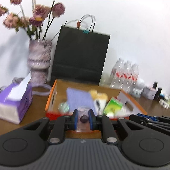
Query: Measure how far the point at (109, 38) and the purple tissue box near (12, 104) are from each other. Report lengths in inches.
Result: Roughly 19 inches
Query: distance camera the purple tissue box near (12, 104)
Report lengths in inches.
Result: Roughly 8 inches
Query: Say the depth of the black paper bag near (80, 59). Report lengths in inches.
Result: Roughly 19 inches
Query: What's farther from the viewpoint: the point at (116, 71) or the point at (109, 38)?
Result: The point at (116, 71)
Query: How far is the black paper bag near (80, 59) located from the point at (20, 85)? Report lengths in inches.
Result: Roughly 12 inches
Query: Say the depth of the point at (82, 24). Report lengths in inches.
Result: Roughly 20 inches
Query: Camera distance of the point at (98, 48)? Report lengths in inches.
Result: Roughly 18 inches
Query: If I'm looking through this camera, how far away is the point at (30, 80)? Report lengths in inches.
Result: Roughly 19 inches
